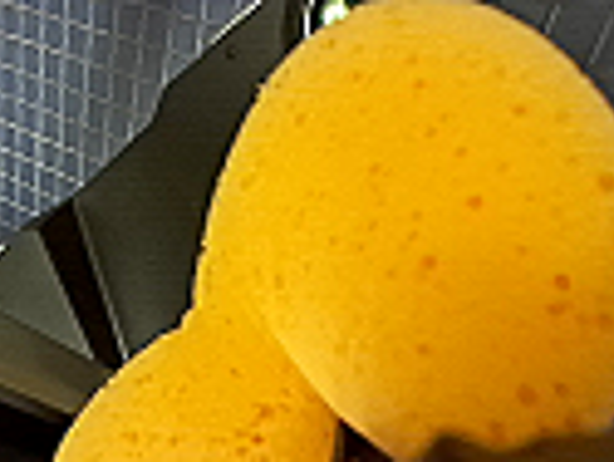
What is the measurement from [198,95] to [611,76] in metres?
0.41

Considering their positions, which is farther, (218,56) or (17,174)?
(17,174)

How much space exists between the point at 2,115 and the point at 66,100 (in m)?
0.18

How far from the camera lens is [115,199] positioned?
1.390ft

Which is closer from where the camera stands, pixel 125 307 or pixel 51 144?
pixel 125 307

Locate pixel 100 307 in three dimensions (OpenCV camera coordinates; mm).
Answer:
(-207, 77, 432)

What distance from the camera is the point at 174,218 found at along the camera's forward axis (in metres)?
0.38

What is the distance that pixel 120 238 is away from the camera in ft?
1.39

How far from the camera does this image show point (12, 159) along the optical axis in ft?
2.74

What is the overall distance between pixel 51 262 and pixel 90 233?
0.05 metres

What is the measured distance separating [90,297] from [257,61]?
0.967 ft

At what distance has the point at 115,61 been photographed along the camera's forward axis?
0.67 meters

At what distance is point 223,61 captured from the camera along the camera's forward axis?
0.30 meters

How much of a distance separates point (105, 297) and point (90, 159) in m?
0.40

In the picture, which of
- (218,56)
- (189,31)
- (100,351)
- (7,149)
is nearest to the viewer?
(218,56)

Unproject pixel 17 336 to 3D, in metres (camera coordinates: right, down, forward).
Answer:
(-0.170, 0.062, 0.252)

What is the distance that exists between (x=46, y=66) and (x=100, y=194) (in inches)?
17.84

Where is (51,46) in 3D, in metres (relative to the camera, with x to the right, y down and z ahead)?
(-0.426, -0.307, 0.720)

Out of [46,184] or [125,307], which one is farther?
[46,184]

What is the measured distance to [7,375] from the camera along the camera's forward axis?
0.787 feet

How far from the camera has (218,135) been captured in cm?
31.1

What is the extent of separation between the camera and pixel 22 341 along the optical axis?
252 millimetres

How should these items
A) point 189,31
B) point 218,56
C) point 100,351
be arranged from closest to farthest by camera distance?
point 218,56 → point 100,351 → point 189,31
